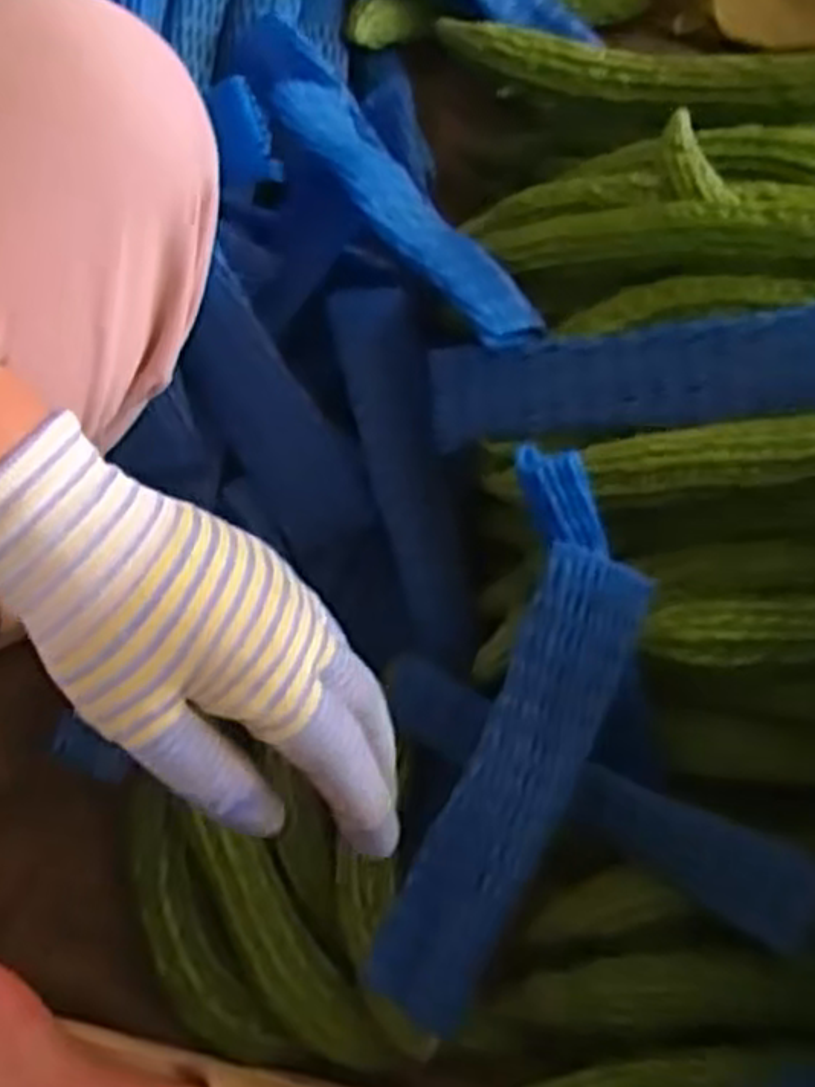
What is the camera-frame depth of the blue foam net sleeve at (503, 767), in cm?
52.2
